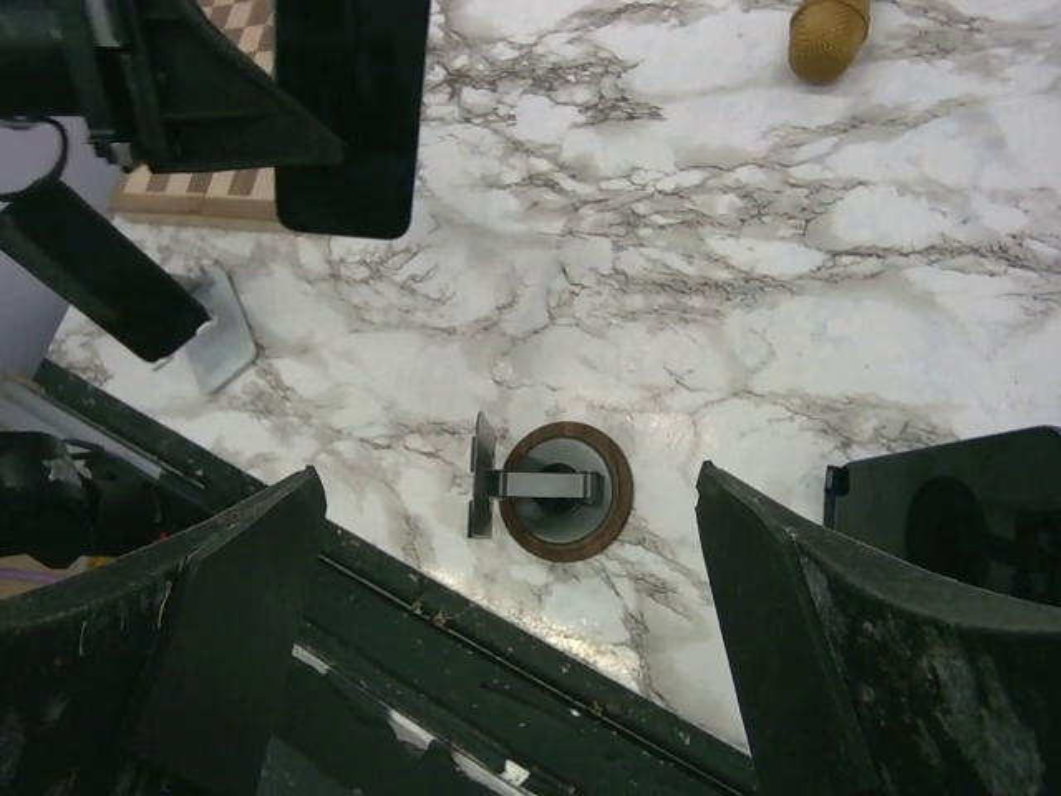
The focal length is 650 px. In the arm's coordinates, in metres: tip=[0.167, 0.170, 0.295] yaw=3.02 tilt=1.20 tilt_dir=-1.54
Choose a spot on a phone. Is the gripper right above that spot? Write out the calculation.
Phone: at (352, 57)
Where the gripper would land: (694, 556)
Error right in the picture ≈ -0.112 m
Error up in the picture ≈ 0.226 m
Picture right, in the arm's axes = (cos(yaw), sin(yaw)) = (cos(3.02), sin(3.02)) = (-0.993, 0.121)
Picture up, in the arm's axes = (-sin(yaw), cos(yaw)) = (-0.121, -0.993)
Move = error right · picture right + error up · picture up = -0.112 · (-0.993, 0.121) + 0.226 · (-0.121, -0.993) = (0.084, -0.238) m
Target = tip + move = (0.167, 0.170) + (0.084, -0.238) = (0.251, -0.068) m
Distance to move = √(0.084² + (-0.238)²) = 0.252 m
Lined up (within 0.02 m)? 0.252 ≥ 0.02, so no
